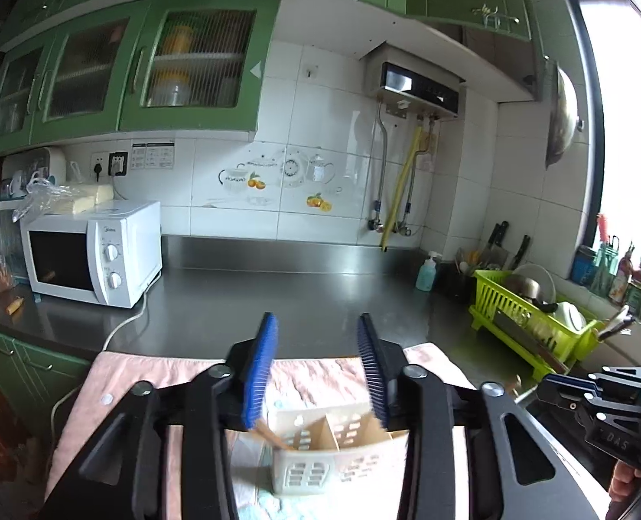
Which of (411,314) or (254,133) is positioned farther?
(411,314)

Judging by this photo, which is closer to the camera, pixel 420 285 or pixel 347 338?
pixel 347 338

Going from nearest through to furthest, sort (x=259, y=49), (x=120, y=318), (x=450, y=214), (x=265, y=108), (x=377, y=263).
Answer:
(x=259, y=49), (x=120, y=318), (x=265, y=108), (x=450, y=214), (x=377, y=263)

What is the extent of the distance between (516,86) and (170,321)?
137.9cm

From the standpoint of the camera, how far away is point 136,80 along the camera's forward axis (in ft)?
1.39

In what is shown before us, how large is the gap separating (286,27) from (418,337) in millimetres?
1050

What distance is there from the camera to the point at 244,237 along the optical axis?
0.97 m

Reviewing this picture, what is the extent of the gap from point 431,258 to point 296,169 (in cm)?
63.8

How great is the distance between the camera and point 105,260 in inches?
20.14

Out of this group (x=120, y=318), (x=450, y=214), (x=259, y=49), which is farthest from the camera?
(x=450, y=214)

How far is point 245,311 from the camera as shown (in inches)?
28.00

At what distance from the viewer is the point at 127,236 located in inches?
21.14

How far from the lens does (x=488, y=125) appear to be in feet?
2.95

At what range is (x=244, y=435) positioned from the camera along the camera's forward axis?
0.34m

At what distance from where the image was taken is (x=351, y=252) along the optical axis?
1.09 meters

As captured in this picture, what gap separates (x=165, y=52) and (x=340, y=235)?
35.66 inches

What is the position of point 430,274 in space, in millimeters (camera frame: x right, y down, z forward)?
(442, 59, 1016)

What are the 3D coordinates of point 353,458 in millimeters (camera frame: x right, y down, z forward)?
(34, 203, 217)

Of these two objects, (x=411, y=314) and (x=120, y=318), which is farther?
(x=411, y=314)

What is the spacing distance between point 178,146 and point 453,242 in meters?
1.14

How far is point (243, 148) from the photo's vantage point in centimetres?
85.7

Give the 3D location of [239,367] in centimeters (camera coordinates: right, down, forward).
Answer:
(-2.8, 3.7, 8.3)

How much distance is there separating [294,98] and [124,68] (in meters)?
0.60
